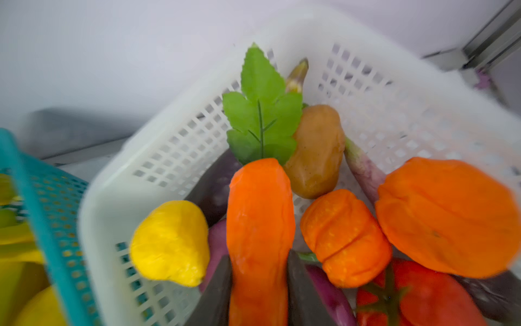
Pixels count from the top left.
Query: Please report the distance between the lens and the white basket. Report lengths in inches. Just the number.
Result: 6.1
Query: Do you think the potato or the lemon is closer to the camera?
Result: lemon
Query: Need the closer of the green leaf and the small pumpkin to the camera.
Result: green leaf
Query: i need the depth for the purple eggplant
Report lengths in inches. Just the number.
Result: 5.5
Query: Which object, the tomato or the carrot, has more distance to the camera?
Result: tomato
